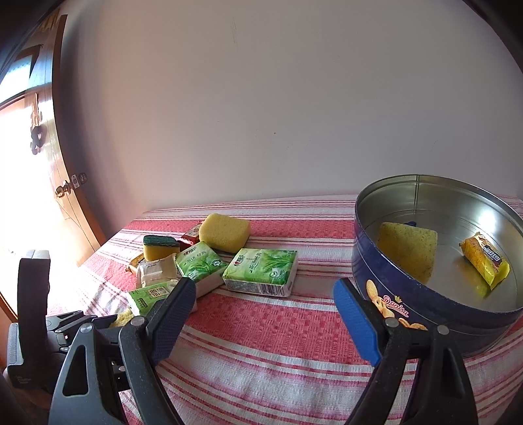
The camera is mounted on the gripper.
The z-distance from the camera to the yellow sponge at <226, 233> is 10.8 inches.
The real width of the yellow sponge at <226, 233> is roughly 2.8 inches.
